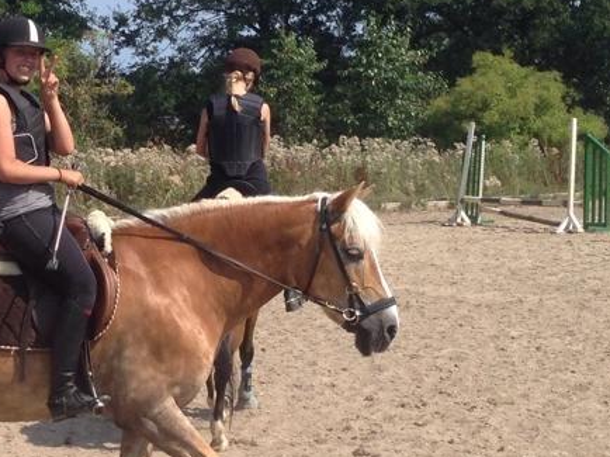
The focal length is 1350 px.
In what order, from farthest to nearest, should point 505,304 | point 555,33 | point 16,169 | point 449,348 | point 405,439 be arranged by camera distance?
point 555,33 > point 505,304 > point 449,348 > point 405,439 > point 16,169

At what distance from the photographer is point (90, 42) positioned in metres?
46.4

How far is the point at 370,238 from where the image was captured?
6.32 m

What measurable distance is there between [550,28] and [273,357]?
36.7 m

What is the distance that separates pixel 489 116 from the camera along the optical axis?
34.5 m

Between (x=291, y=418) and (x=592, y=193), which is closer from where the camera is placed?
(x=291, y=418)

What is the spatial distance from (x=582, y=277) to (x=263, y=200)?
980 centimetres

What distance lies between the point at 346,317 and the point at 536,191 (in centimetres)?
2251

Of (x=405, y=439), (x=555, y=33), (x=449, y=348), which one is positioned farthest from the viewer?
(x=555, y=33)

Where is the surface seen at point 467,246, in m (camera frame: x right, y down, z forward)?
(2.26, 0.27, 19.35)

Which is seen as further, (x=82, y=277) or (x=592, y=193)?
(x=592, y=193)

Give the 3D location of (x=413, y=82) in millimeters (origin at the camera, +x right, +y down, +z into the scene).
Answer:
(3263, -4413, 42047)

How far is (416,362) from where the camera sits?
36.4ft

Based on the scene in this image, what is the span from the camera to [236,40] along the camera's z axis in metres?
48.0

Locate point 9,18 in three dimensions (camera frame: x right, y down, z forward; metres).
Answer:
(-1.29, -0.91, 5.85)

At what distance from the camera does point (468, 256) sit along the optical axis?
59.5ft

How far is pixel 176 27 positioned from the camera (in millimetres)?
48009

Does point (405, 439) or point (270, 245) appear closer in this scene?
point (270, 245)

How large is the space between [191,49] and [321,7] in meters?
4.70

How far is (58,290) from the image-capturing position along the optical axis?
19.1 ft

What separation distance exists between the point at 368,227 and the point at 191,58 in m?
41.9

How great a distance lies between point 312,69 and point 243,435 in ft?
109

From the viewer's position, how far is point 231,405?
28.1 feet
